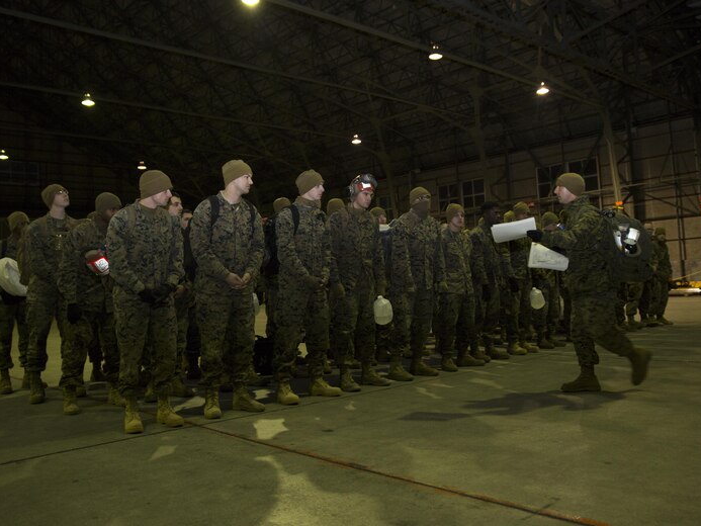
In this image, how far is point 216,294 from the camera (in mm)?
4772

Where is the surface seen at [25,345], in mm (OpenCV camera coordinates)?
(-3739, 949, 6516)

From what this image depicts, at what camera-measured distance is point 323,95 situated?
24.3 metres

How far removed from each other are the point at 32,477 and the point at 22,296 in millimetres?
3602

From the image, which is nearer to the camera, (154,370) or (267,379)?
(154,370)

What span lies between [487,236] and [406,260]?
6.89 feet

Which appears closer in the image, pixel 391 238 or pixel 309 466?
pixel 309 466

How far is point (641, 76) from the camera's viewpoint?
1707 cm

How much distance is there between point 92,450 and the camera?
382 cm

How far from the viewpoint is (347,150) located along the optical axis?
1175 inches

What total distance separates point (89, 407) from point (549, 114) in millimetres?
22871

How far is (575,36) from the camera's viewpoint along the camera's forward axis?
14.2 metres

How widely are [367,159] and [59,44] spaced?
15.0 m

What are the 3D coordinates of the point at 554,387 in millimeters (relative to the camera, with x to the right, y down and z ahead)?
(1977, 1209, 5535)

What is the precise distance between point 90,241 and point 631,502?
4894 mm

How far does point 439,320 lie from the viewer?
6927 mm

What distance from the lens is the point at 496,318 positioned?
7.75 meters

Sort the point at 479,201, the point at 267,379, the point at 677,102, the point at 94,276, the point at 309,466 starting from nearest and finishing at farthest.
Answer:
the point at 309,466
the point at 94,276
the point at 267,379
the point at 677,102
the point at 479,201

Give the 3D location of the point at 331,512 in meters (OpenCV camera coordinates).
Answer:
(-0.09, 1.16, 2.65)

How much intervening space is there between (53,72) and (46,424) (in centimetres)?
2642

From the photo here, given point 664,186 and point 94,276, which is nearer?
point 94,276

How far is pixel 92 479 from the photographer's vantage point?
3.20 meters

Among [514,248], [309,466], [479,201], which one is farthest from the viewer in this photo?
[479,201]
